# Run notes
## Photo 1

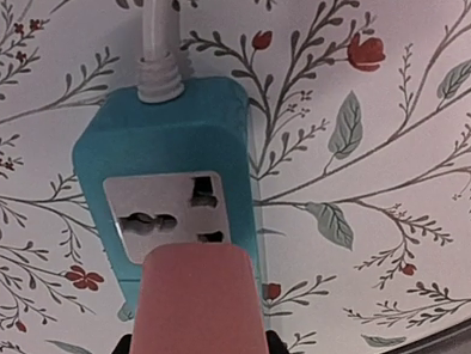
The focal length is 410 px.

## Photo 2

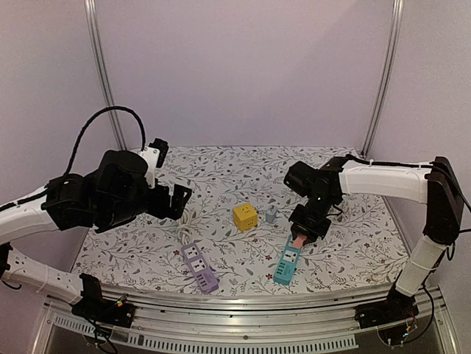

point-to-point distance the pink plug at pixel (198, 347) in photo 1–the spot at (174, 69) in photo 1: 0.074 m
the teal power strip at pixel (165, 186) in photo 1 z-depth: 0.110 m
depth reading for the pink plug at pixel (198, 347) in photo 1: 0.069 m
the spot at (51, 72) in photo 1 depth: 0.124 m
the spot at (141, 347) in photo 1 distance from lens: 0.069 m
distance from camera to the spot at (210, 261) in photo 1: 0.090 m
